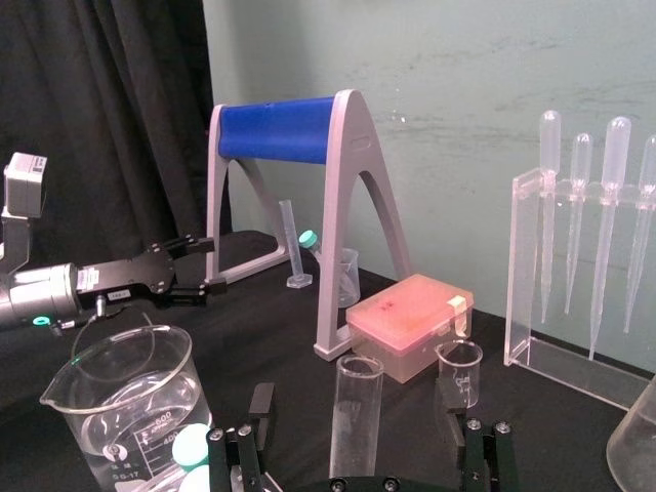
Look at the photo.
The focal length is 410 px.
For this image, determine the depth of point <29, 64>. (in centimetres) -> 99.7 cm.
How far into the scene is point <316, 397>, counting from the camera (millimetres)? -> 398 mm.
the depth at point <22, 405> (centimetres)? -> 44.3 cm.
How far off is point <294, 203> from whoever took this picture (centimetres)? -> 124.9 cm.
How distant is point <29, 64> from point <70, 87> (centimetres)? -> 10.2 cm.
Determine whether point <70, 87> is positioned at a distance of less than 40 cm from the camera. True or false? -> False.
